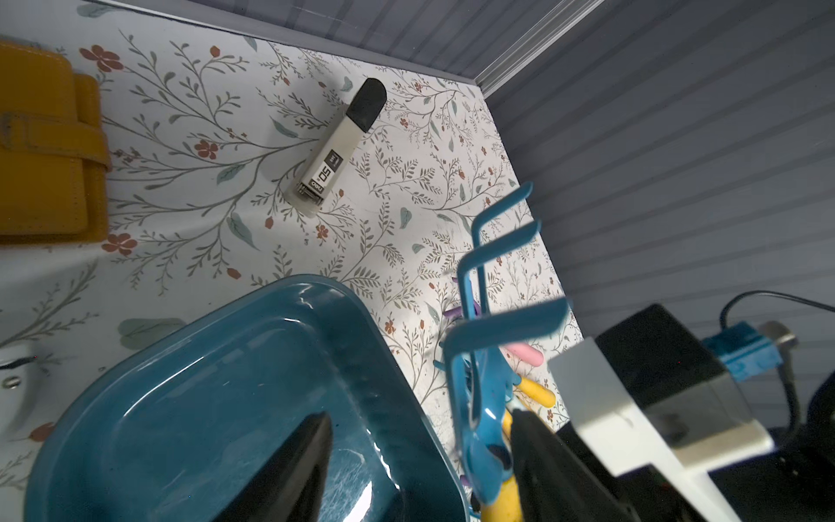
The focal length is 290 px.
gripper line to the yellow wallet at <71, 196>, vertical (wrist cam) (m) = up 0.046
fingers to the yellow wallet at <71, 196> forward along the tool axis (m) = 0.093
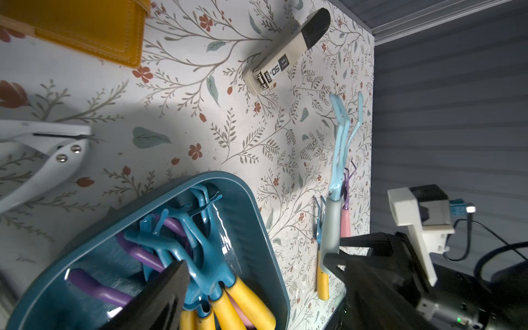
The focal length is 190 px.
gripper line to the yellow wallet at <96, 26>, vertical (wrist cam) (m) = up 0.110
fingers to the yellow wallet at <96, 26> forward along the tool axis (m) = 0.091
